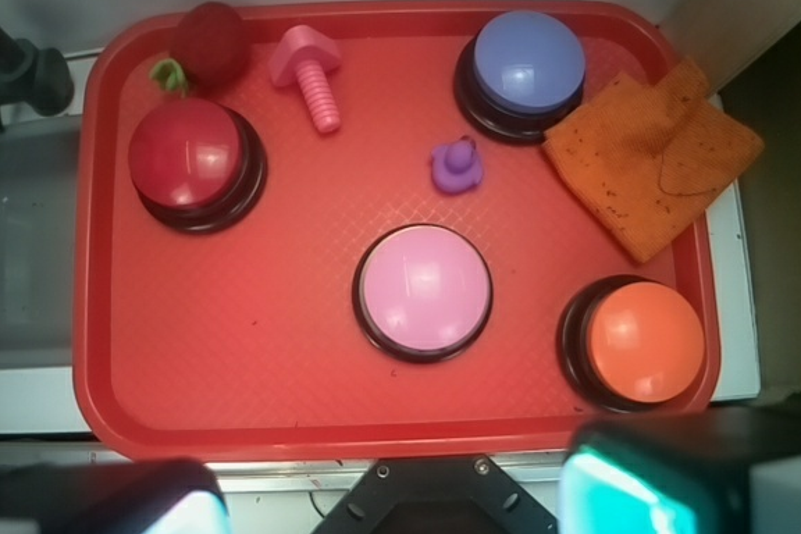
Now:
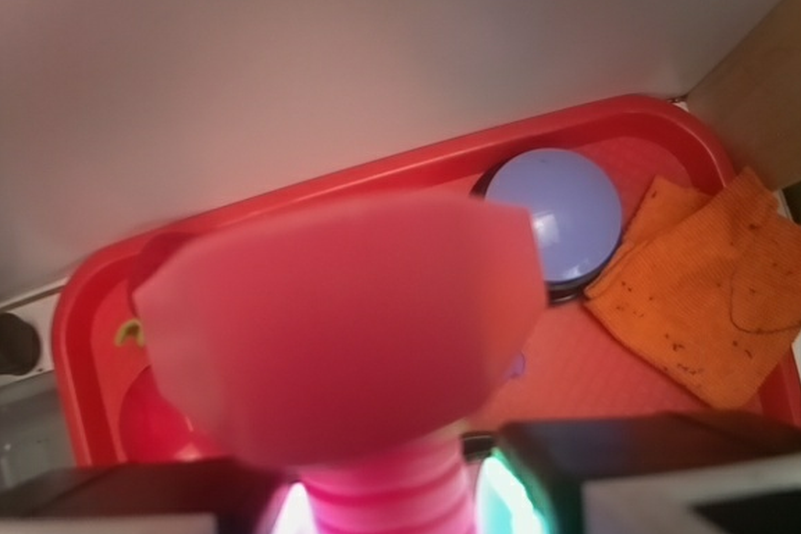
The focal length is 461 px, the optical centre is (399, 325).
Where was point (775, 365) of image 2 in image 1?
[689, 223]
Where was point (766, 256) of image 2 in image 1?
[696, 137]
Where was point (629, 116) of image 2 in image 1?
[608, 18]
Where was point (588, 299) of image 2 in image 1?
[545, 139]
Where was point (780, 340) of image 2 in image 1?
[696, 203]
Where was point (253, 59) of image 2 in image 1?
out of view
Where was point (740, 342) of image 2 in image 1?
[662, 201]
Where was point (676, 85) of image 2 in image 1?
[650, 8]
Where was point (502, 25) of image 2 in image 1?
out of view
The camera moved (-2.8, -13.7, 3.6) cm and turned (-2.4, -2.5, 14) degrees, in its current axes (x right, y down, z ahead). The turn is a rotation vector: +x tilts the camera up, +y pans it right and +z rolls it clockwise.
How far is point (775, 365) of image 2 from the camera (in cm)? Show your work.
In image 1: (689, 223)
Lens distortion: too large to triangulate
Depth by eye: about 22.6 cm
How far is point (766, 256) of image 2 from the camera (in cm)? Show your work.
In image 1: (696, 137)
Lens distortion: too large to triangulate
Depth by eye: about 22.6 cm
